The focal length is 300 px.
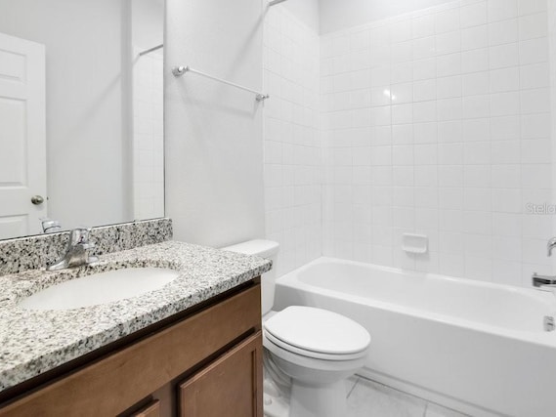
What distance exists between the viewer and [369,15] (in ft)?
7.52

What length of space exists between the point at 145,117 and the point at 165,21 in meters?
0.43

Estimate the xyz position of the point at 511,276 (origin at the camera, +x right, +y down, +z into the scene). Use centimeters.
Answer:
(147, 43, 194)

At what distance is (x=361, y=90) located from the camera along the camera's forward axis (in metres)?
2.37

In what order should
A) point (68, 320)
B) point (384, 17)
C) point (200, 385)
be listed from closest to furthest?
point (68, 320), point (200, 385), point (384, 17)

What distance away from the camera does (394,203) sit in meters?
2.30

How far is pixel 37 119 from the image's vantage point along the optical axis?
882 millimetres

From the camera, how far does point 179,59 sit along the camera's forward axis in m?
1.31

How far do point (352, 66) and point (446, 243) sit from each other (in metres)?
1.50

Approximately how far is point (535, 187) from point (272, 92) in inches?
67.6

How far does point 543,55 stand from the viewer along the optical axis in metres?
1.79

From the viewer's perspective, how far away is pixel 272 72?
196 centimetres

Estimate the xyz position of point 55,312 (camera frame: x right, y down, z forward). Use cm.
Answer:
(-42, 20, 57)

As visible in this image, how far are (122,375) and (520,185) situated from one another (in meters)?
2.28

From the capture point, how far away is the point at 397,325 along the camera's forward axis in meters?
1.61

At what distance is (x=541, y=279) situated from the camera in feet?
4.67

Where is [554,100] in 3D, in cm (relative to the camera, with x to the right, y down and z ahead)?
(152, -59, 169)

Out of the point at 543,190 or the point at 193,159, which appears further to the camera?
the point at 543,190

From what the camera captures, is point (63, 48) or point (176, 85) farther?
point (176, 85)

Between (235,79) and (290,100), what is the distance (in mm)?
598

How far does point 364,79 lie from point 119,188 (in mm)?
1983

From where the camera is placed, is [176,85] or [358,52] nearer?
[176,85]

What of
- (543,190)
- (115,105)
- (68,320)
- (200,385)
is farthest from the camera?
(543,190)
